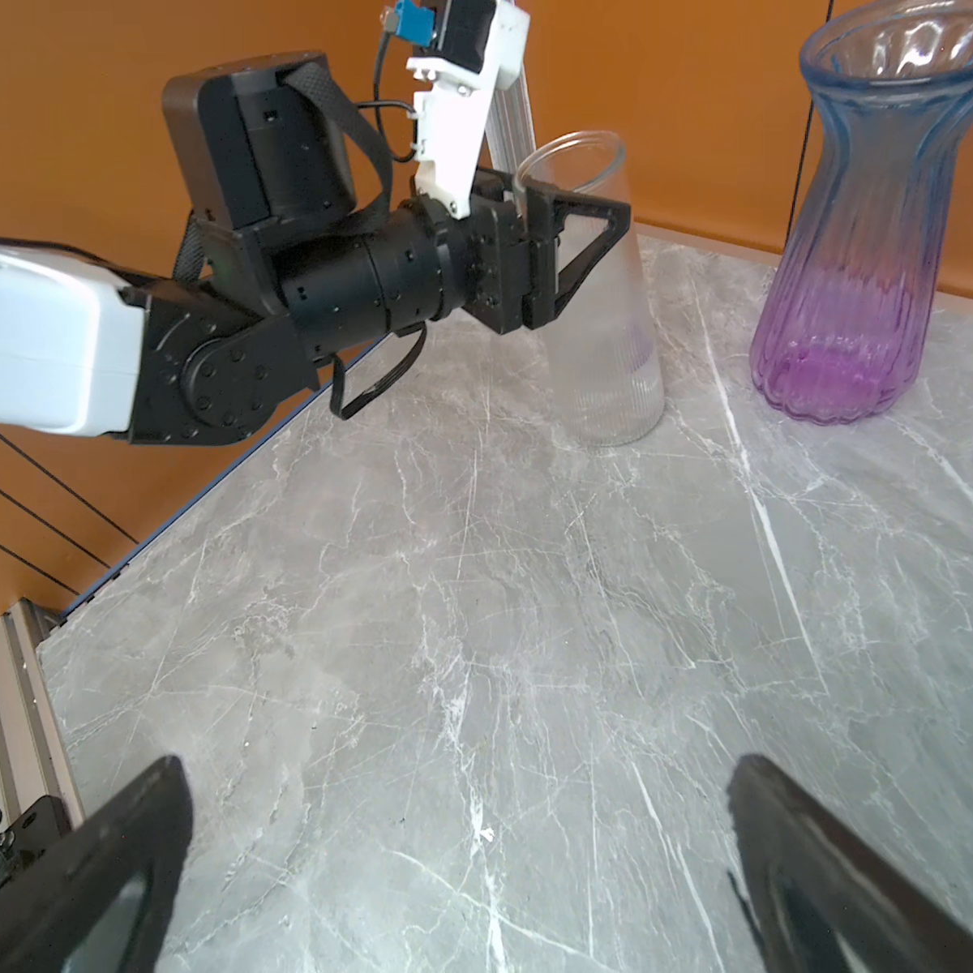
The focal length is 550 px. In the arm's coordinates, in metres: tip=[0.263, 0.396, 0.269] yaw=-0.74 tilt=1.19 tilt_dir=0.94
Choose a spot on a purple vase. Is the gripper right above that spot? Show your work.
Purple vase: at (863, 231)
Spot straight below the gripper: (594, 904)
Gap right in the image ≈ 0.216 m
Gap up in the image ≈ 0.277 m
Image right, in the arm's axes = (cos(yaw), sin(yaw)) = (cos(-0.74), sin(-0.74)) = (0.738, -0.674)
Image up, in the arm's axes = (-sin(yaw), cos(yaw)) = (0.674, 0.738)
Move = gap right × image right + gap up × image up = 0.216 × (0.738, -0.674) + 0.277 × (0.674, 0.738) = (0.346, 0.059) m
New position = tip + move = (0.263, 0.396) + (0.346, 0.059) = (0.609, 0.455) m
Distance to move = √(0.346² + 0.059²) = 0.351 m
Lined up (within 0.02 m)? 0.351 ≥ 0.02, so no
